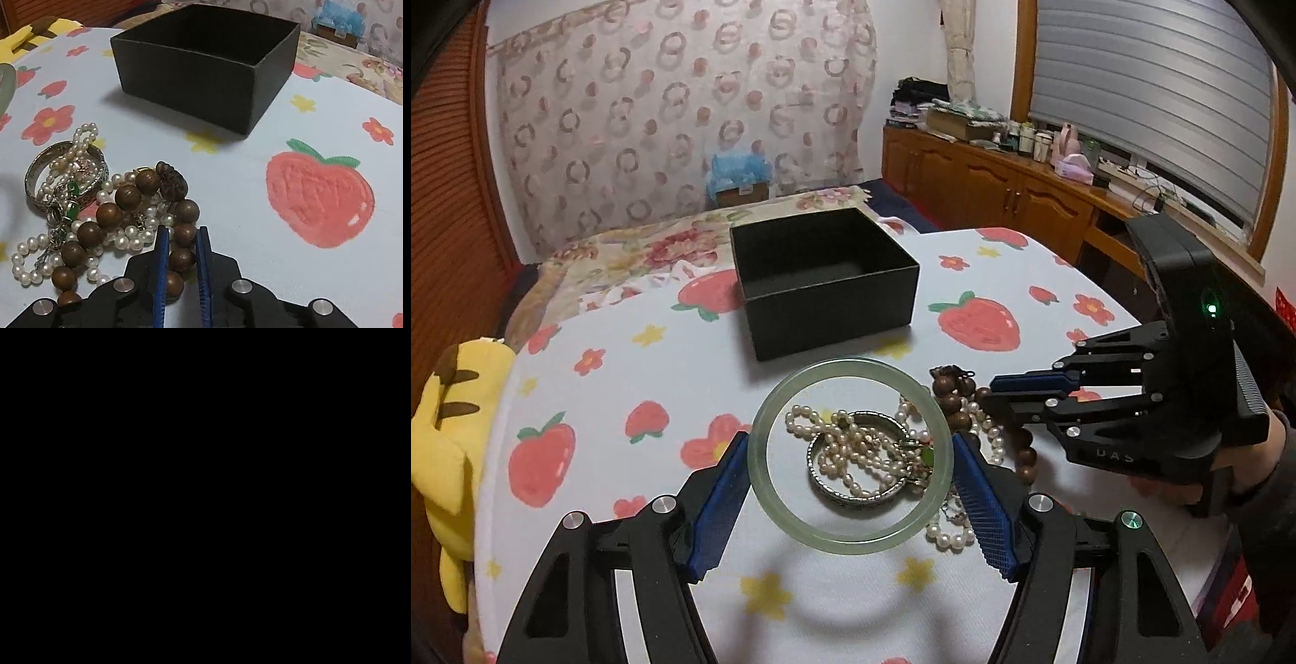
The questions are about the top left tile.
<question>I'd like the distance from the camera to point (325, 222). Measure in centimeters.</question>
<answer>Close to 14.2 centimeters.</answer>
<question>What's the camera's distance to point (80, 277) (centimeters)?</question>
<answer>About 11.9 centimeters from the camera.</answer>
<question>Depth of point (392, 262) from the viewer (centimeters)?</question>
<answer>Roughly 12.0 centimeters.</answer>
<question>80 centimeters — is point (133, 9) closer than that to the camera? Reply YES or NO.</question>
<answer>NO</answer>
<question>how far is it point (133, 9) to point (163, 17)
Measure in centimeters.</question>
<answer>111.1 centimeters or so.</answer>
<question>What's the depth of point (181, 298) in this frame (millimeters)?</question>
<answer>That's 115 millimeters.</answer>
